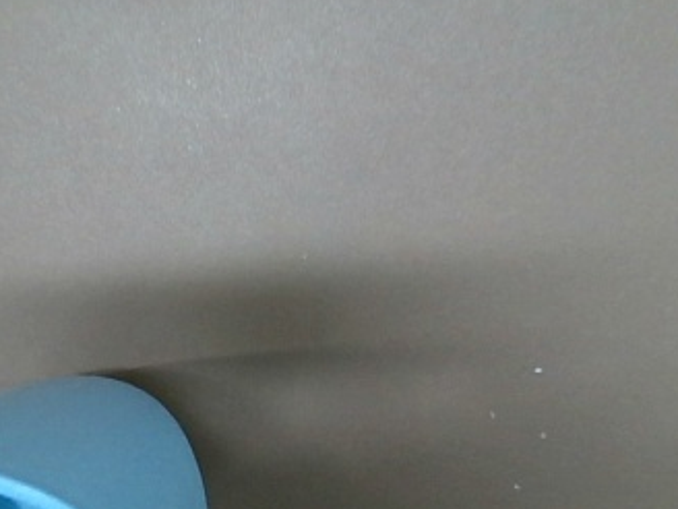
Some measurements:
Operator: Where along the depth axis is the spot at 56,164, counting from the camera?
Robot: Its depth is about 0.198 metres.
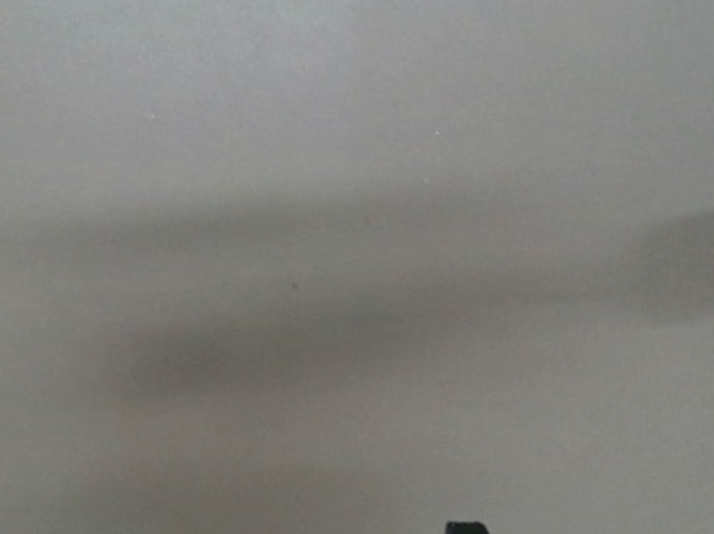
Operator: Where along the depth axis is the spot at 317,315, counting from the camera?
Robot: Its depth is about 0.563 metres.
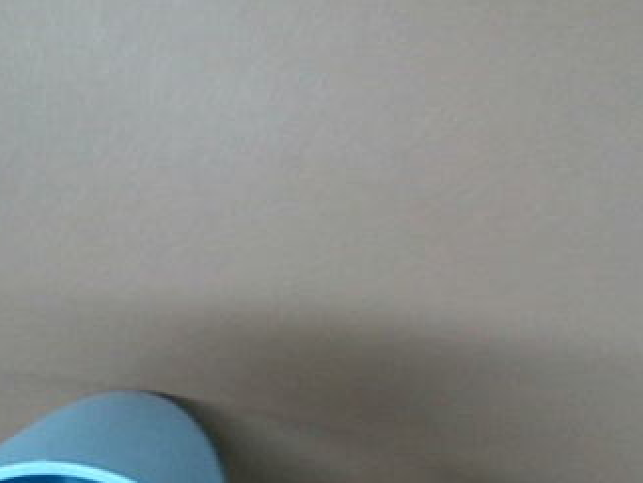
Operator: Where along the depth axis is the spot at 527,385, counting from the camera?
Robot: Its depth is about 0.256 metres.
